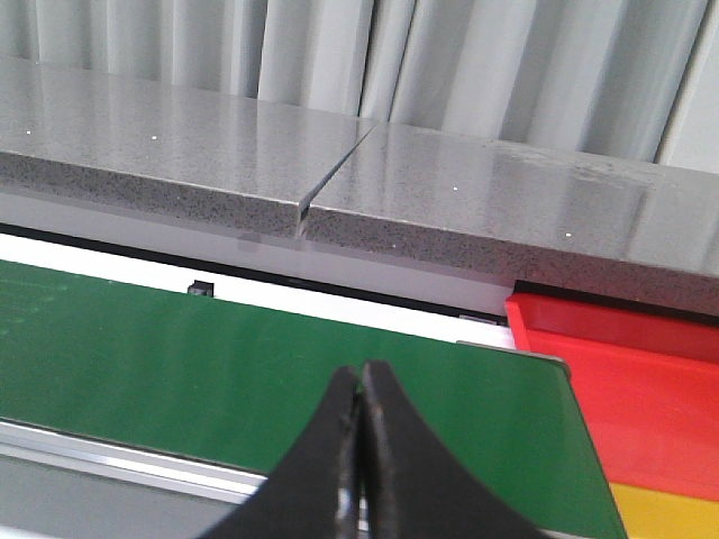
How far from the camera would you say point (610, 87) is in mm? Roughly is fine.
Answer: 1078 mm
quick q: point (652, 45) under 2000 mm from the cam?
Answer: yes
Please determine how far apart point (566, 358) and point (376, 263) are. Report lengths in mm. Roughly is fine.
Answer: 201 mm
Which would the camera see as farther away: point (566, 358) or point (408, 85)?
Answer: point (408, 85)
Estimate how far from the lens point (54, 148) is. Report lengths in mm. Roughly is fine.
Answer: 604 mm
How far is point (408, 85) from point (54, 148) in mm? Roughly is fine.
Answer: 704 mm
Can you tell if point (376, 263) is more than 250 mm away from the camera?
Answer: yes
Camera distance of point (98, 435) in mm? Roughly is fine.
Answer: 265 mm
